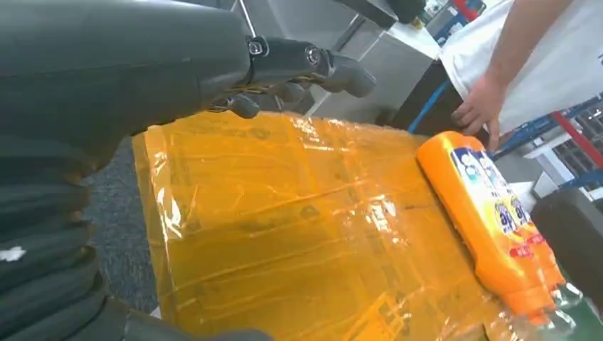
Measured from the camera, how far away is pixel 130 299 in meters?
0.776

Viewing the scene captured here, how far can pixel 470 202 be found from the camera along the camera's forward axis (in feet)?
1.415

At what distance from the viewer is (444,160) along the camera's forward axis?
46.4 centimetres

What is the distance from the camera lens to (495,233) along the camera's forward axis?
404 mm

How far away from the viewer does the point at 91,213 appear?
0.819 metres
